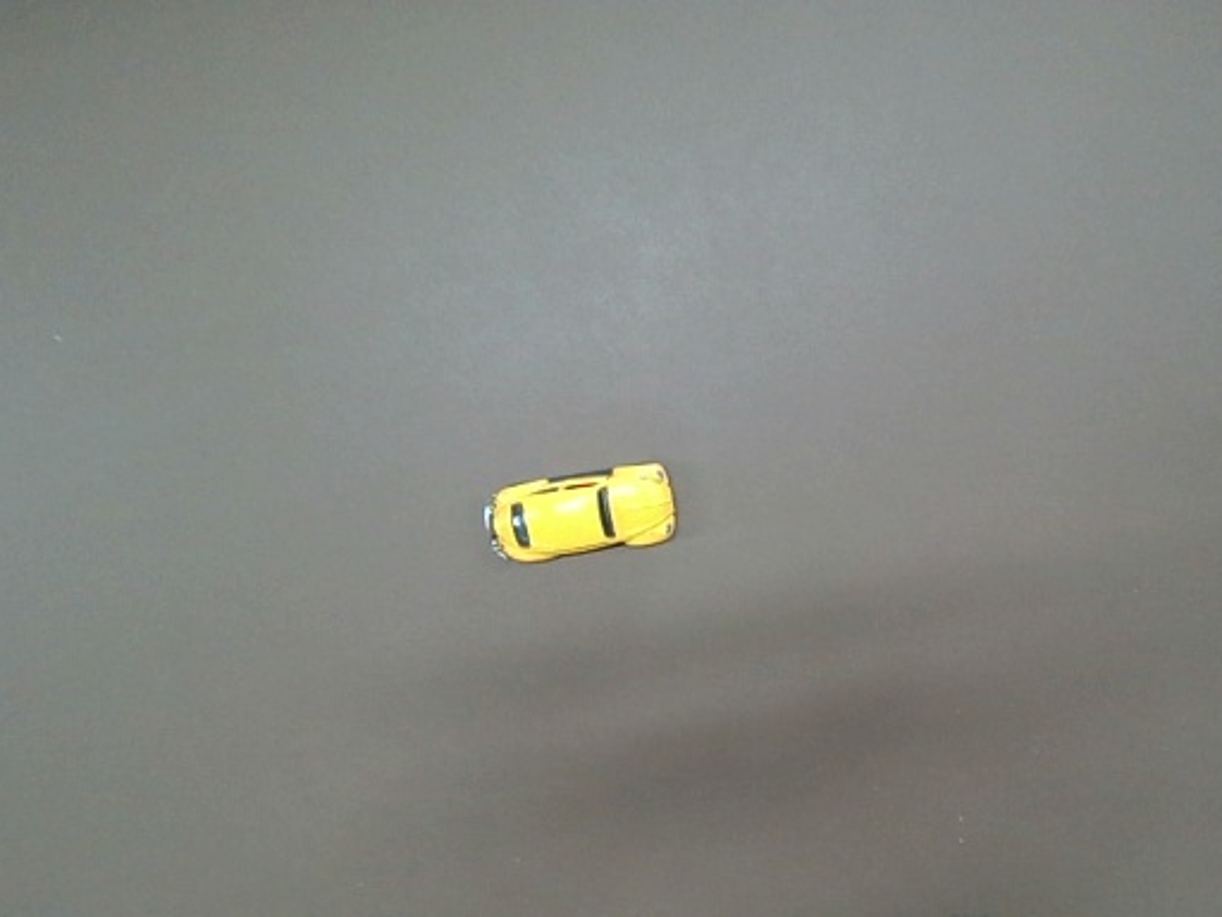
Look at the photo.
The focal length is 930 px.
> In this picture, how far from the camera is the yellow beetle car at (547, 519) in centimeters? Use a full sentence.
The range from the camera to the yellow beetle car at (547, 519) is 53 centimeters.
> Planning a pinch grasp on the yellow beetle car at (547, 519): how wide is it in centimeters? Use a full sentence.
The yellow beetle car at (547, 519) is approximately 4 centimeters in width.
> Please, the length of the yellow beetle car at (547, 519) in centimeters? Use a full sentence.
Taking its longest dimension, the yellow beetle car at (547, 519) measures about 11 centimeters.
